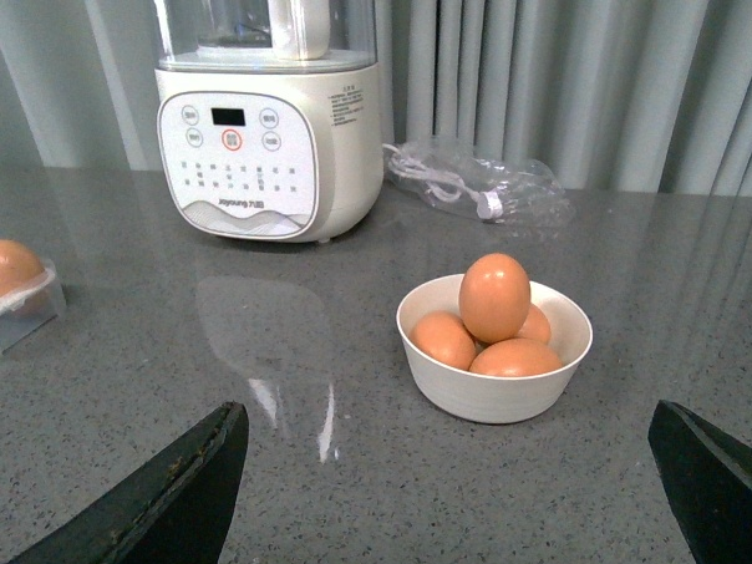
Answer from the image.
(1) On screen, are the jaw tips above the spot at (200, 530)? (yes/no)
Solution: Yes.
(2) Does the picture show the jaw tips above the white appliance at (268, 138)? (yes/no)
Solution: No.
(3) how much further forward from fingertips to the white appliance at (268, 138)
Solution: I'd say 14in.
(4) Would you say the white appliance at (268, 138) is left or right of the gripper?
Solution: The white appliance at (268, 138)? left.
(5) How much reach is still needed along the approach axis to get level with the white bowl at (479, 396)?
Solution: 5in along the approach axis.
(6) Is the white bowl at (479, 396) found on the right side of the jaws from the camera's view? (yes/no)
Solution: Yes.
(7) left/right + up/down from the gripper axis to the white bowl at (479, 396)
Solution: Move the gripper 1in to the right and 4in down.
